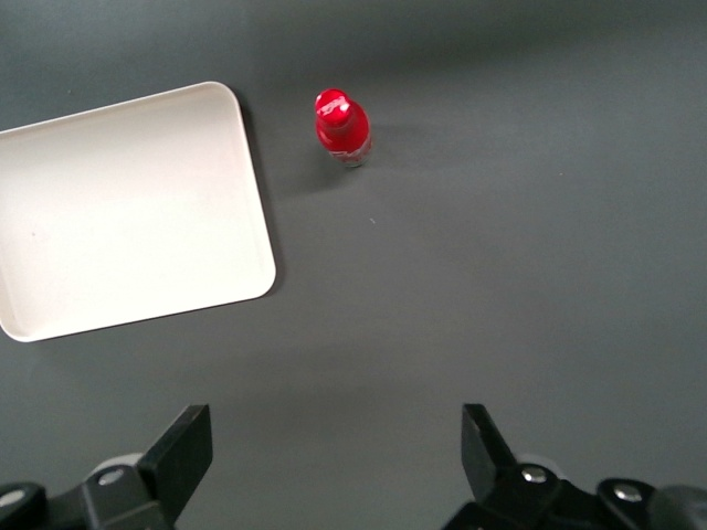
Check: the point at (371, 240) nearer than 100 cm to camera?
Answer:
Yes
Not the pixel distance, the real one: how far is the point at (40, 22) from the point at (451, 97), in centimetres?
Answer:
51.2 cm
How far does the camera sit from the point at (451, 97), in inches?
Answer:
19.7 in
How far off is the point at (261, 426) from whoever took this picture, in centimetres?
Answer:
55.9 cm
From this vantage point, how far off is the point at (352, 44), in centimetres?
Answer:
50.1 cm
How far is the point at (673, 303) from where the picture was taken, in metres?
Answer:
0.512 m
